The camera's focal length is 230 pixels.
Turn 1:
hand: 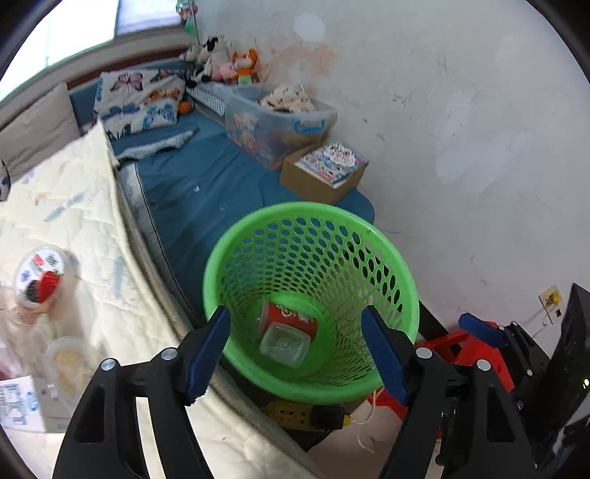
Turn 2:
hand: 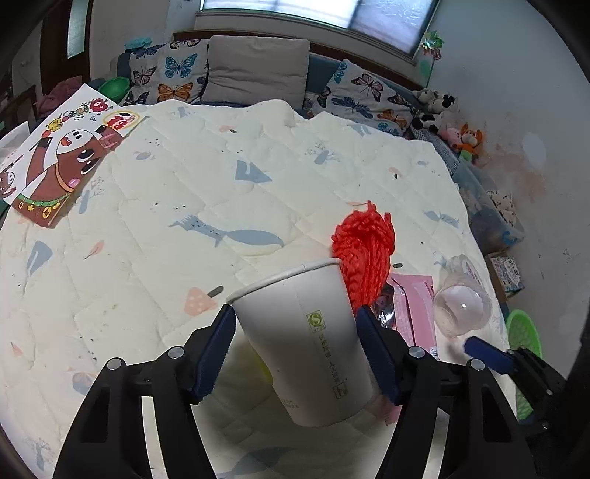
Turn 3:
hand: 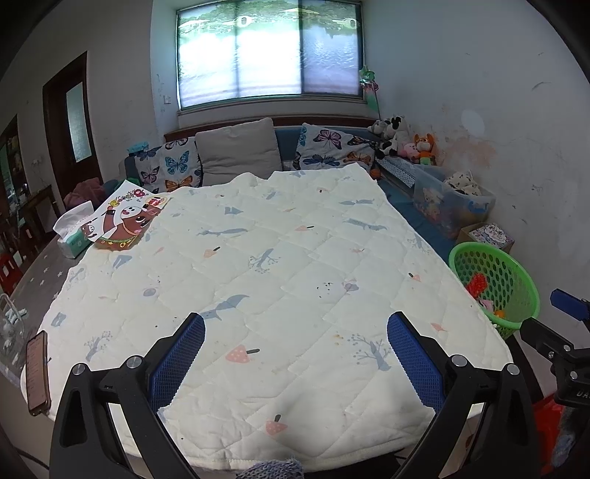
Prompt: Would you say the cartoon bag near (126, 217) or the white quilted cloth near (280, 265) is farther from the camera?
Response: cartoon bag

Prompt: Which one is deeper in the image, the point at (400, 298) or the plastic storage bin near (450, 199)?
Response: plastic storage bin near (450, 199)

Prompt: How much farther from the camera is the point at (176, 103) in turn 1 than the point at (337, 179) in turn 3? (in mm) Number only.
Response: 376

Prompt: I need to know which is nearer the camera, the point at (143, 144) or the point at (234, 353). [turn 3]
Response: point at (234, 353)

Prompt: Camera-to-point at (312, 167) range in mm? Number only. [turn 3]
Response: 1539

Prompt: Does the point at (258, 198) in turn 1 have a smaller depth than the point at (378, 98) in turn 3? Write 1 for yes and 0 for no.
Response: 1

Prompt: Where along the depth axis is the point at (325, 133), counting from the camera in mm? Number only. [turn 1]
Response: 859

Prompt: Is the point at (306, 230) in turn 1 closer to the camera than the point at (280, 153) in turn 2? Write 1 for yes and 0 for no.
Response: 0

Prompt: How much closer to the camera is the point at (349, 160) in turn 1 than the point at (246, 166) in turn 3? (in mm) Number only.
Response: 731

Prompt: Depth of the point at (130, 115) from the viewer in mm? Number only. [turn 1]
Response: 837

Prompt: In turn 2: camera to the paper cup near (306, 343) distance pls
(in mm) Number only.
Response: 94

